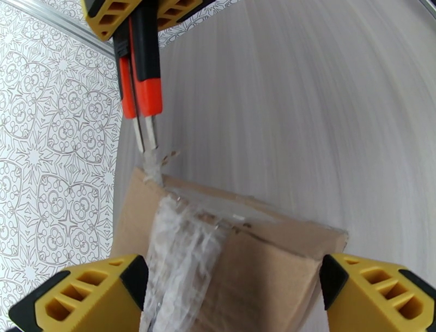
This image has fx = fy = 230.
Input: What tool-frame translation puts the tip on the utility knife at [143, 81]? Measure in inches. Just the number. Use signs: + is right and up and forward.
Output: (-1.8, 2.8, 2.2)
